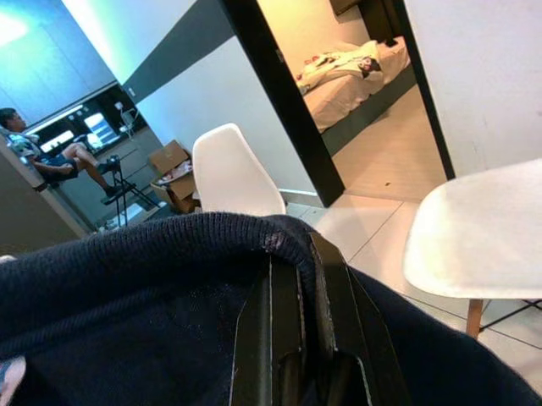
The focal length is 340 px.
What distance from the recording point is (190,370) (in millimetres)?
106

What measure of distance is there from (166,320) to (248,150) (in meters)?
1.077

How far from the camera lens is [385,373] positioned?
6.4cm

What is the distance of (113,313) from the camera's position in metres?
0.101

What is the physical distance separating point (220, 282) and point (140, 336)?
1.24 inches

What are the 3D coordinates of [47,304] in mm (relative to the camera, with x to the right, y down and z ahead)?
(-62, 30, 94)

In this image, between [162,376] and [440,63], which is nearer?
[162,376]

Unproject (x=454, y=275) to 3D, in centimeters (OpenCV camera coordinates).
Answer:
(34.4, 14.6, 63.8)

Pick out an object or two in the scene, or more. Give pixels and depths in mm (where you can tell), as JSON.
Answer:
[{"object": "knit fabric", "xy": [152, 287], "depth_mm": 99}, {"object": "person", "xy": [58, 156]}]

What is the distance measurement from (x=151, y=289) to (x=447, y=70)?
3.230 ft

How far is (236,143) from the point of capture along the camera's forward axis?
116.7 centimetres

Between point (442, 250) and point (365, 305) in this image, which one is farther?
point (442, 250)

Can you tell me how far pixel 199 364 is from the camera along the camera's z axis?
10.6 centimetres

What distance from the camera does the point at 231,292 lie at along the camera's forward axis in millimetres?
102

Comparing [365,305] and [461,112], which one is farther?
[461,112]

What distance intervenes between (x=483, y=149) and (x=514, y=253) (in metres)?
0.423

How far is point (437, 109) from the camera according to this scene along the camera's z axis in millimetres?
960

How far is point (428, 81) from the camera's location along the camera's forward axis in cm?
93.1
